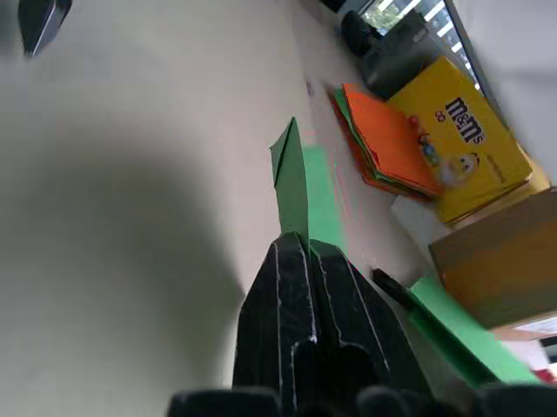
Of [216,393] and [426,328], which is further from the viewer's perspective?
[426,328]

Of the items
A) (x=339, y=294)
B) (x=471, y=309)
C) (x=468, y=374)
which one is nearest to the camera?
(x=339, y=294)

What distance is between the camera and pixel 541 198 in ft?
0.969

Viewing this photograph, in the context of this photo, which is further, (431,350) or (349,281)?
(431,350)

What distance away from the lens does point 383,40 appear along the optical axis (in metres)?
0.495

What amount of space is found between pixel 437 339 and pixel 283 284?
0.236 m

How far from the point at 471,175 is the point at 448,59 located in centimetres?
16.8

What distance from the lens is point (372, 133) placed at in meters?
0.393

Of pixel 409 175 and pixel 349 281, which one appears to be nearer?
pixel 349 281

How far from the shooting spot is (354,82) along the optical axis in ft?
1.692

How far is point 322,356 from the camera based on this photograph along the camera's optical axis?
6.1cm

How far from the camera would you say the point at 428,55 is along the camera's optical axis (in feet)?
1.632

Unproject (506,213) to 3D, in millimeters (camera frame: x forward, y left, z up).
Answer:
(315, -213, -7)

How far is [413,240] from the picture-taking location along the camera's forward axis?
34.4 cm

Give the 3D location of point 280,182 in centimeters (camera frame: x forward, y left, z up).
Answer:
(12.5, -0.1, 0.9)

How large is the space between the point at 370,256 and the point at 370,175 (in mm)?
118

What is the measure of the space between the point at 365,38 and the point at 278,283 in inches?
22.59

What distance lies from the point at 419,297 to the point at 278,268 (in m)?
0.219

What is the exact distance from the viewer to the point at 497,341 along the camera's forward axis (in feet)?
0.992

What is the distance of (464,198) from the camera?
0.410 meters

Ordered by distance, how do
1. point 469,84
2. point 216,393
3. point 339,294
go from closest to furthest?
1. point 216,393
2. point 339,294
3. point 469,84

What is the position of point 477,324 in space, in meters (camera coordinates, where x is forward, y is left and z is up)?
(0.305, -0.180, -0.107)

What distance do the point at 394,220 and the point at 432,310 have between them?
0.363 ft
